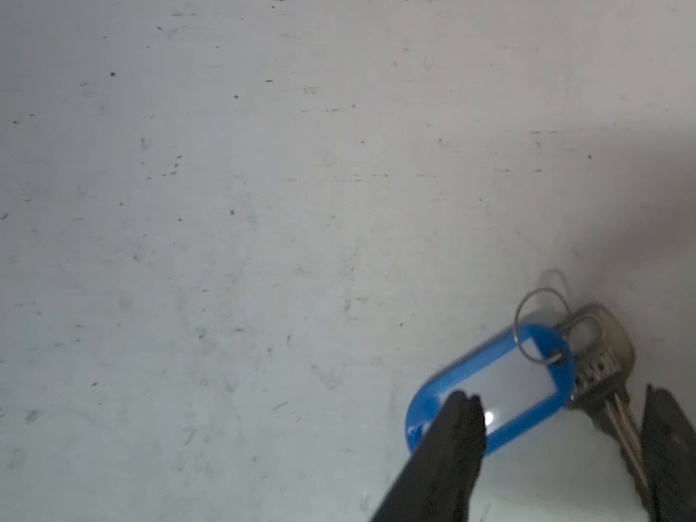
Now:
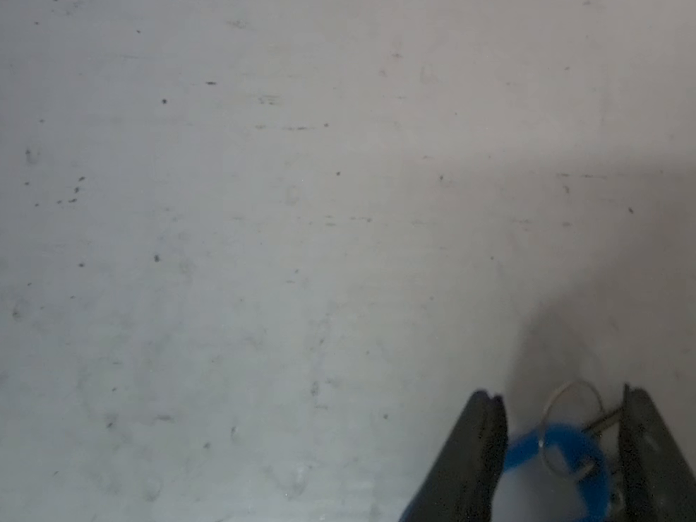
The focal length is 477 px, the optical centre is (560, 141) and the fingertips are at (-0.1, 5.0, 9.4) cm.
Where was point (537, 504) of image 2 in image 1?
[515, 385]
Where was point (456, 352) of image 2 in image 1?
[453, 273]
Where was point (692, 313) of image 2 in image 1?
[641, 236]
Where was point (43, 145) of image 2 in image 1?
[153, 135]
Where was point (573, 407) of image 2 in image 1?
[544, 311]
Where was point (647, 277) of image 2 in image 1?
[604, 208]
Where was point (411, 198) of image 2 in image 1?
[417, 157]
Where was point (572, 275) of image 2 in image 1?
[543, 210]
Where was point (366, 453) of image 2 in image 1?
[387, 353]
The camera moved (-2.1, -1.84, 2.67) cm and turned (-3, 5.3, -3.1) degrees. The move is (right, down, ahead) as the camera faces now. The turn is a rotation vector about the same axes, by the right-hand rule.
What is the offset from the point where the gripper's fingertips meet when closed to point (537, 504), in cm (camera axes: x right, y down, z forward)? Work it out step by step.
Same point in image 1: (515, 385)
Lens distortion: small
Corrected for the turn = (515, 385) rotated by (3, -5.3, 3.1) degrees = (459, 354)
Shift in y = 354 - 504 = -150 px
Pixels from centre = 354 - 141 = 213 px
Depth = (focal length · move down - pixels from centre · move ahead) / shift = (477 · (-1.84) - 213 · 2.67) / (-150) = (-877.68 - 568.71) / (-150) = -1446.39 / (-150) = 9.6 cm
Right of the camera ≈ -0.5 cm
Down from the camera ≈ 6.9 cm
Offset = (right, down, depth) - fingertips = (-0.5, 6.9, 9.6) - (-0.1, 5.0, 9.4) = (-0.4, 1.9, 0.2) cm
Would the fingertips close on that exact spot? maybe
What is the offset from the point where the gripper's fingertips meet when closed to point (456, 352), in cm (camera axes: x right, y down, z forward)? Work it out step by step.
Same point in image 1: (453, 273)
Lens distortion: small
Corrected for the turn = (453, 273) rotated by (3, -5.3, 3.1) degrees = (401, 242)
Shift in y = 242 - 352 = -110 px
Pixels from centre = 242 - 141 = 101 px
Depth = (focal length · move down - pixels from centre · move ahead) / shift = (477 · (-1.84) - 101 · 2.67) / (-110) = (-877.68 - 269.67) / (-110) = -1147.35 / (-110) = 10.4 cm
Right of the camera ≈ -2.3 cm
Down from the camera ≈ 4.3 cm
Offset = (right, down, depth) - fingertips = (-2.3, 4.3, 10.4) - (-0.1, 5.0, 9.4) = (-2.2, -0.7, 1.0) cm
Would the fingertips close on that exact spot? maybe
